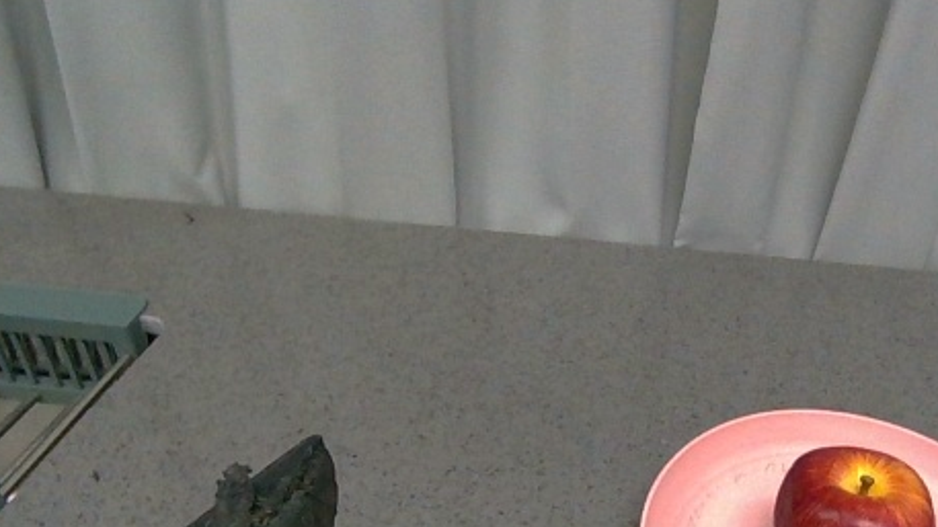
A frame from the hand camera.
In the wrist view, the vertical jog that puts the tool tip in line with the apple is 20.2 cm down.
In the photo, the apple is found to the right of the gripper.
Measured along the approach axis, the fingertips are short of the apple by 20.7 cm.
